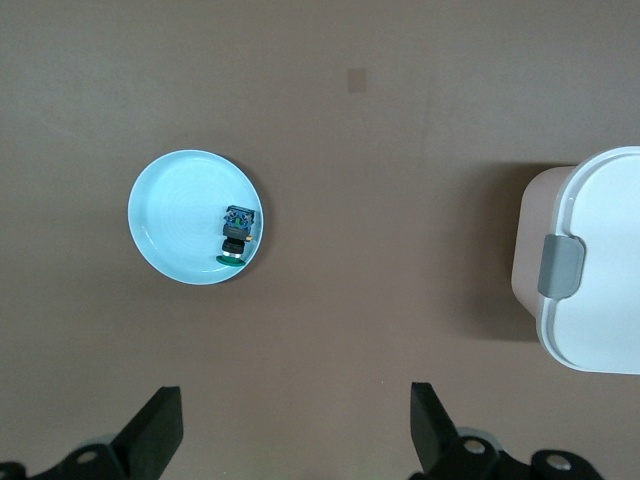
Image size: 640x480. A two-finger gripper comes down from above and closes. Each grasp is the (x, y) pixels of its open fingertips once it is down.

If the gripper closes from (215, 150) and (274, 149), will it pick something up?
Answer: No

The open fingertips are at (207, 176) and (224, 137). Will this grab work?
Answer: Yes

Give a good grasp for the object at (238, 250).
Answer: [[213, 249], [231, 283]]

